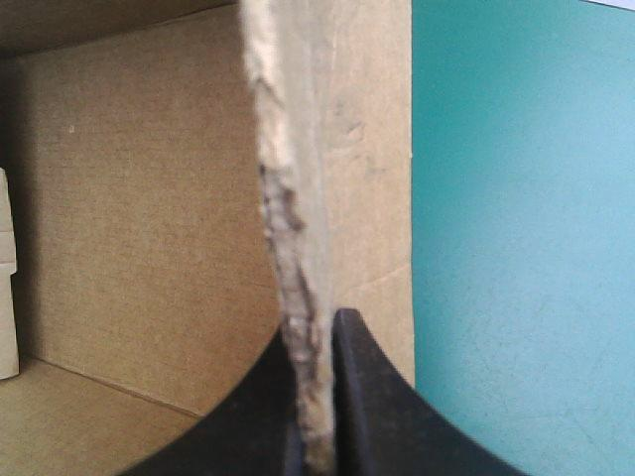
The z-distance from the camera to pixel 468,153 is 17 inches.
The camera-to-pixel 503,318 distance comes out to 14 inches.
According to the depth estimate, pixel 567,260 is 15 inches from the camera.
